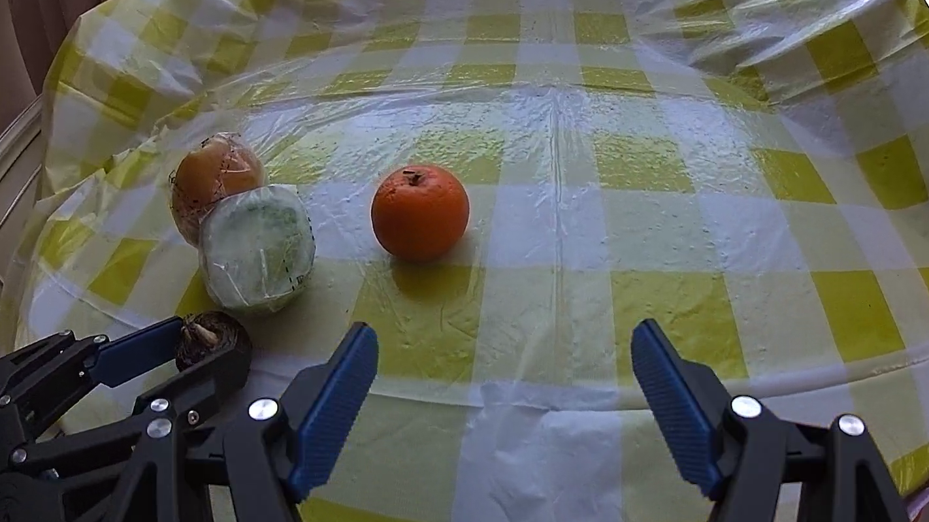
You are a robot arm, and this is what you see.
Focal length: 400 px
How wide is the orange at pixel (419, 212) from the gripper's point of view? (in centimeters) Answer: 4.5 cm
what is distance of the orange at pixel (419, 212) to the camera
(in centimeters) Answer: 16.6 cm
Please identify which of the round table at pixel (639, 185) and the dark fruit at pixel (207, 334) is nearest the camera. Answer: the dark fruit
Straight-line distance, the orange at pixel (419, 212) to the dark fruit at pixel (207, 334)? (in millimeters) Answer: 108 mm
